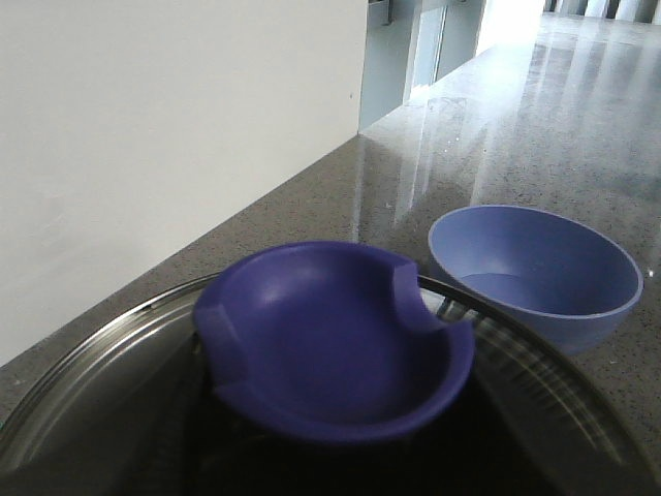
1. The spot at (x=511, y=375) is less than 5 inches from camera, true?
Yes.
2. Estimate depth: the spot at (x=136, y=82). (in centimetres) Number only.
37.2
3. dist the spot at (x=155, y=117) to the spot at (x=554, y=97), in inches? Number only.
32.7
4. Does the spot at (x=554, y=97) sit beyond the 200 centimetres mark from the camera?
No.
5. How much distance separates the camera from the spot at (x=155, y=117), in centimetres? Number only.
39.6
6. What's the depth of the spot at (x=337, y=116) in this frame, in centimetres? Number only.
68.5
